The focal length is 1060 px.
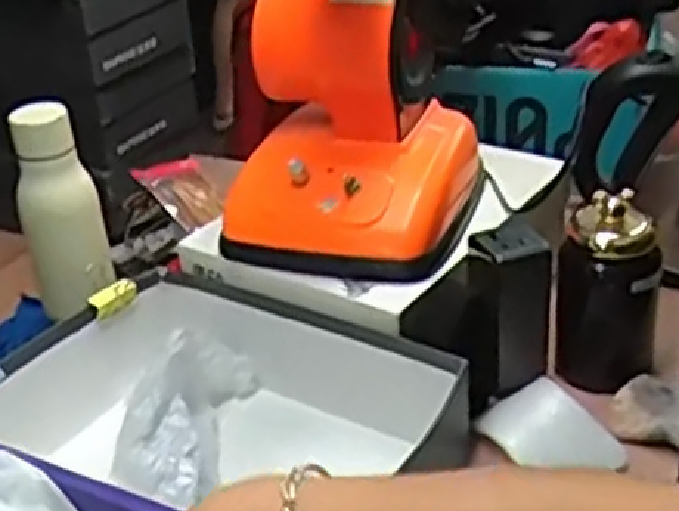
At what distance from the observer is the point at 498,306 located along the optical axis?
780mm

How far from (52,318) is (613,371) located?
18.72 inches

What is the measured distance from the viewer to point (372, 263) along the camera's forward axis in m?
0.80

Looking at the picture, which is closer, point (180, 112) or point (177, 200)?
point (177, 200)

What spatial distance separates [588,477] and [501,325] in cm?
43.5

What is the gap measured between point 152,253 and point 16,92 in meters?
0.22

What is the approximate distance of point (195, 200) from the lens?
0.98 metres

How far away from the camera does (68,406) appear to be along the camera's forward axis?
3.050 ft

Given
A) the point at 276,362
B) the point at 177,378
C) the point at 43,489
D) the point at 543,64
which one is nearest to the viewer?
the point at 43,489

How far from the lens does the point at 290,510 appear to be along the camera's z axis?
0.40 m

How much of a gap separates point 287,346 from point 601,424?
0.25 m

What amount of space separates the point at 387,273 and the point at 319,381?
0.360 feet

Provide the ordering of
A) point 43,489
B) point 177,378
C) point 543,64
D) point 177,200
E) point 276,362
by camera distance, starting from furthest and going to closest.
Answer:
point 543,64 → point 177,200 → point 276,362 → point 177,378 → point 43,489

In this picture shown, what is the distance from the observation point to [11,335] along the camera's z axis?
36.77 inches

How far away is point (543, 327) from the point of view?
823mm

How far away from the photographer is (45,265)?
2.839 ft

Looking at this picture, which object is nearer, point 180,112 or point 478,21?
point 478,21

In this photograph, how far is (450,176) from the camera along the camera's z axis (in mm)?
870

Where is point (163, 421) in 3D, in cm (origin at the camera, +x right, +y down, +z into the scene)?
(-12.6, 11.8, 74.9)

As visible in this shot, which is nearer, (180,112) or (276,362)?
(276,362)

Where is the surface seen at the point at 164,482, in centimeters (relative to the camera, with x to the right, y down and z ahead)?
(-11.9, 15.4, 71.5)

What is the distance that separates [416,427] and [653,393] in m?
0.19

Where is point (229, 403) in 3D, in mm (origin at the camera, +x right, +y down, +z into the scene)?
(-90, 121, 860)
